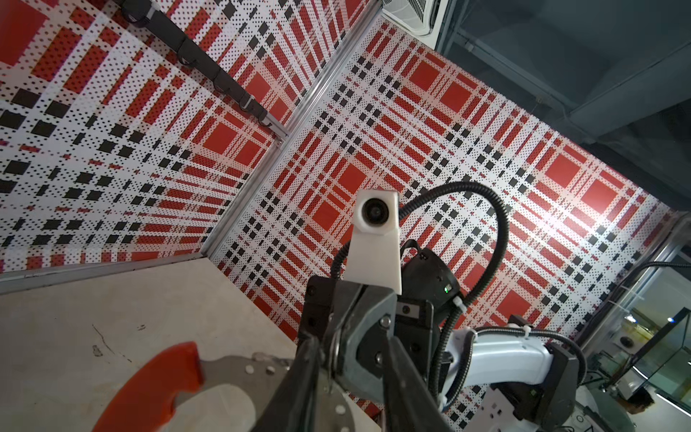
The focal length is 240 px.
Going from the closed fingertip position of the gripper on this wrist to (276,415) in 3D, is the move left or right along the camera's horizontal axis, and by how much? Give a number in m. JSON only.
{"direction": "left", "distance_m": 0.017}

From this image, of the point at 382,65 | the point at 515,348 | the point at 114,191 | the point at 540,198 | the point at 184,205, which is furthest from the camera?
the point at 382,65

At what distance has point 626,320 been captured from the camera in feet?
2.069

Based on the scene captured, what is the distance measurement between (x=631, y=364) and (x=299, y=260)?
81.6cm

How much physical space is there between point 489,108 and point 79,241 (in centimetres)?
104.9

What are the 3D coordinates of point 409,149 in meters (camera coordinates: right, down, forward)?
(0.181, -0.187, 0.755)

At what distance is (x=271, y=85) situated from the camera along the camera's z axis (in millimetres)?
628

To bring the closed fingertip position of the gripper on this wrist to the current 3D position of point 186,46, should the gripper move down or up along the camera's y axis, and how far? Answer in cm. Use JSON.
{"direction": "up", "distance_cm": 29.1}

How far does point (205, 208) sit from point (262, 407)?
2.399ft

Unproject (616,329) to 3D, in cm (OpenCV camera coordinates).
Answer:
(69.4, 28.3, 63.4)

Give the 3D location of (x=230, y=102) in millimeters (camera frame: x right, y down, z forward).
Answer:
(-277, -240, 561)

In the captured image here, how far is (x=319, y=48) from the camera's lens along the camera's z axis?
2.274 ft

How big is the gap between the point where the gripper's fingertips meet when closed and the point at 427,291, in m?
0.176

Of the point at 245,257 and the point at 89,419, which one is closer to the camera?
the point at 89,419

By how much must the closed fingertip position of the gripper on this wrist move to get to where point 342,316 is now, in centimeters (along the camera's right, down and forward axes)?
(-0.4, 0.2, 3.9)

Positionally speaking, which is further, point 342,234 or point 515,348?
point 342,234

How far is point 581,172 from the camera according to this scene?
0.682 metres

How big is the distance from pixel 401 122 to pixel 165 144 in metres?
0.615

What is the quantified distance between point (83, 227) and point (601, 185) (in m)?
1.249

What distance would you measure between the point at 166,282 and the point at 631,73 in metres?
3.158

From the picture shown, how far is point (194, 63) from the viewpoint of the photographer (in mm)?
374

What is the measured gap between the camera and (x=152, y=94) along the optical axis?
425 millimetres

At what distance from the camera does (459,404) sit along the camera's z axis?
0.711 metres

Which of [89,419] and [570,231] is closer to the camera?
[89,419]

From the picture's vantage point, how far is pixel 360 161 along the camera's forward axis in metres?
0.777

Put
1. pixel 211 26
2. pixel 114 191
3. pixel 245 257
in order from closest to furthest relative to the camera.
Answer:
1. pixel 211 26
2. pixel 114 191
3. pixel 245 257

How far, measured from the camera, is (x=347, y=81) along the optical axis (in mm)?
792
